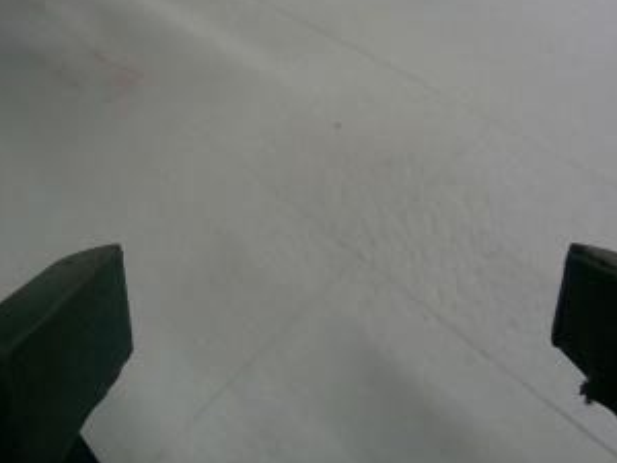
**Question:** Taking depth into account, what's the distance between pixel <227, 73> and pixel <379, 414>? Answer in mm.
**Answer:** 178mm

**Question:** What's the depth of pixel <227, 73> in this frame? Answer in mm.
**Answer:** 231mm or so.

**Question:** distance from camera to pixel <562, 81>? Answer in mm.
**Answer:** I'd estimate 215mm.

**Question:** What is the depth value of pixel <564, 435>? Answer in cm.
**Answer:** Approximately 13.7cm.

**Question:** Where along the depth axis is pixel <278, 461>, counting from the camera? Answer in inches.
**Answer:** About 5.4in.

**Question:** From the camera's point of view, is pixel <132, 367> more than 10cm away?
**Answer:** yes

